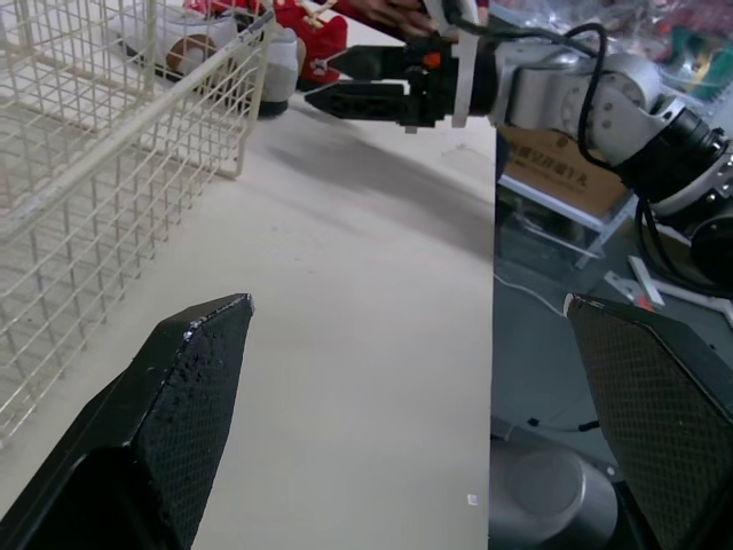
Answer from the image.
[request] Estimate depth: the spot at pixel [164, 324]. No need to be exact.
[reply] I'd say 8 centimeters.
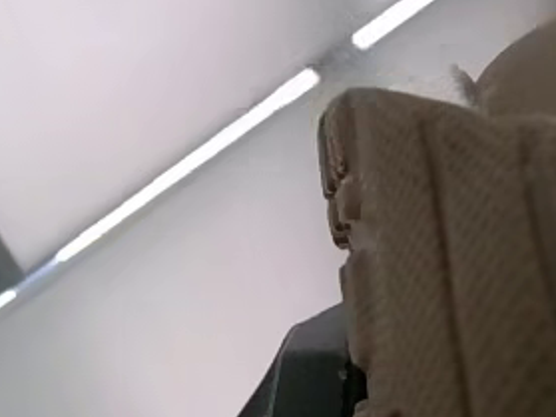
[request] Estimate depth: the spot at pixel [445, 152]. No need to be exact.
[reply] I'd say 7 centimeters.
